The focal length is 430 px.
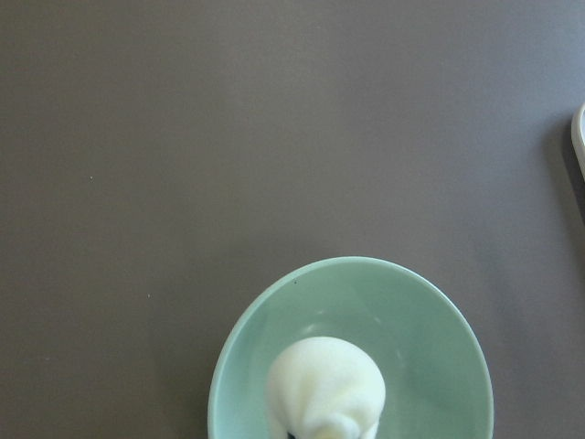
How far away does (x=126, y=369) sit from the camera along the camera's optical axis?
8.86 inches

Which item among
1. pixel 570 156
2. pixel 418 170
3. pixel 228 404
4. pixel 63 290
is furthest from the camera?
pixel 570 156

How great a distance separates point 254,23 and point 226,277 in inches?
6.64

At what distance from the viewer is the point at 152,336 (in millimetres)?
231

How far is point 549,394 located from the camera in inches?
10.65

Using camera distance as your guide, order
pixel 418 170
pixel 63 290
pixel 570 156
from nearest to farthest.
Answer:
1. pixel 63 290
2. pixel 418 170
3. pixel 570 156

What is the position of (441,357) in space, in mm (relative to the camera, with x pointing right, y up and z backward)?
(78, -70, -222)

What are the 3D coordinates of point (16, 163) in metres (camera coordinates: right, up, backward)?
(-0.153, 0.033, -0.235)

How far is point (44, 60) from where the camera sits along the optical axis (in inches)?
9.81

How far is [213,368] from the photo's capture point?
234 millimetres

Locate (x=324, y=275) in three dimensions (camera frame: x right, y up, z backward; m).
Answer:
(0.015, -0.026, -0.205)

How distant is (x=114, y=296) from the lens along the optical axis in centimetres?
23.1

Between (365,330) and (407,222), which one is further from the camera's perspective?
(407,222)

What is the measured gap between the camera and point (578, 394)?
274 mm

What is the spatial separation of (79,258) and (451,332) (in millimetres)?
200

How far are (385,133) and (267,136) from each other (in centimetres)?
8.0

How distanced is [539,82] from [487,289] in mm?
168

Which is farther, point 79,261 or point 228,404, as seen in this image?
point 79,261

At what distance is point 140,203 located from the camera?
24.4cm

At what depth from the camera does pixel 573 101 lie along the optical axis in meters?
0.325

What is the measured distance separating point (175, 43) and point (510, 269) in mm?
263

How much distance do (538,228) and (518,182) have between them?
3.4 centimetres

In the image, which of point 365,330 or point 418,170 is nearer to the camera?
point 365,330
